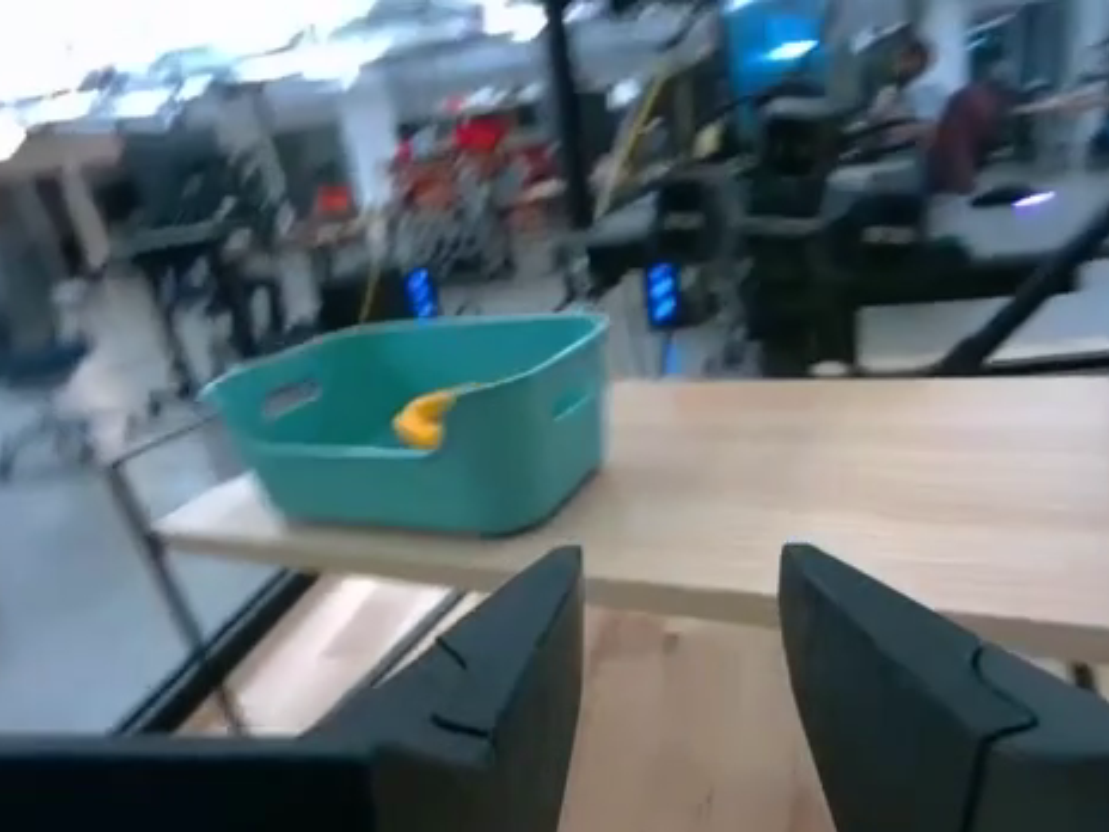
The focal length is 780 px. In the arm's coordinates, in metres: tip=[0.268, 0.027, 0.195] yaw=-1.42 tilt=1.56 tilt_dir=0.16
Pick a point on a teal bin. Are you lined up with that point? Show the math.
Teal bin: at (309, 405)
Going straight down, the gripper lands: below the picture
Error right in the picture ≈ -0.164 m
Error up in the picture ≈ 0.248 m
Picture right, in the arm's axes = (cos(yaw), sin(yaw)) = (cos(-1.42), sin(-1.42)) = (0.150, -0.989)
Picture up, in the arm's axes = (-sin(yaw), cos(yaw)) = (0.989, 0.150)
Move = error right × picture right + error up × picture up = -0.164 × (0.150, -0.989) + 0.248 × (0.989, 0.150) = (0.221, 0.199) m
New position = tip + move = (0.268, 0.027) + (0.221, 0.199) = (0.489, 0.226) m
Length of the move = √(0.221² + 0.199²) = 0.297 m
Lined up (within 0.02 m)? 0.297 ≥ 0.02, so no
